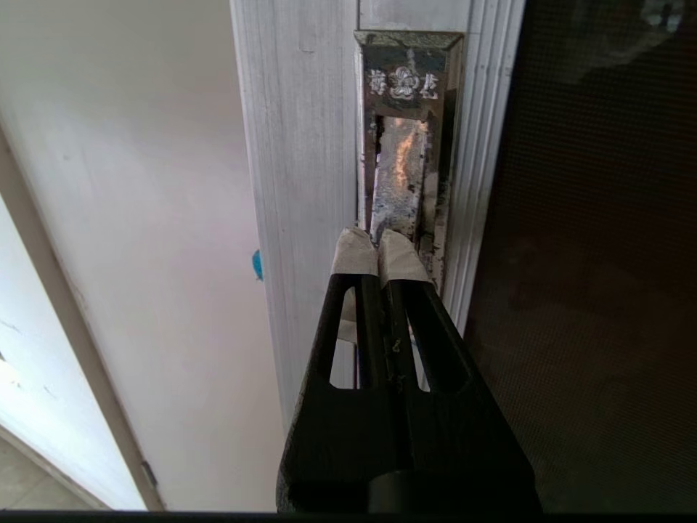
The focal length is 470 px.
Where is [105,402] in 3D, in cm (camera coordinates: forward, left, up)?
(100.9, 53.5, -31.0)

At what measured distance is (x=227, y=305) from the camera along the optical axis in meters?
0.62

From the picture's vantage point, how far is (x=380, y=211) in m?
0.14

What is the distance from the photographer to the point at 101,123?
569mm

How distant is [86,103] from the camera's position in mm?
563

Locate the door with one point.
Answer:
(653, 290)

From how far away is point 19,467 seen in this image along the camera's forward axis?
161.2 cm

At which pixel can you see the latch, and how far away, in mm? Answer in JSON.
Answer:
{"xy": [407, 137], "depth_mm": 131}

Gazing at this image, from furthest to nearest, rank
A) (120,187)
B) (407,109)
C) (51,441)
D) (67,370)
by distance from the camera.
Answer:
(51,441) → (67,370) → (120,187) → (407,109)

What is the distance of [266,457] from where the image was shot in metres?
0.77

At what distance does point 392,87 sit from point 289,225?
0.184 ft

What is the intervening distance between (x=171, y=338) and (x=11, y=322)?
560 mm

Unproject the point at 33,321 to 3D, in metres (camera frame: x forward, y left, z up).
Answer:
(0.947, 0.654, -0.124)

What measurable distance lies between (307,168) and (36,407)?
4.948ft

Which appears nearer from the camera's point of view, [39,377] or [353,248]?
[353,248]

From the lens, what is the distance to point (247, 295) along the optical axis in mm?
583

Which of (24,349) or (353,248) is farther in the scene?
(24,349)

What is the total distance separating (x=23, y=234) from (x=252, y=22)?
834 mm

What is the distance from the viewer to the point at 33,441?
154.1cm
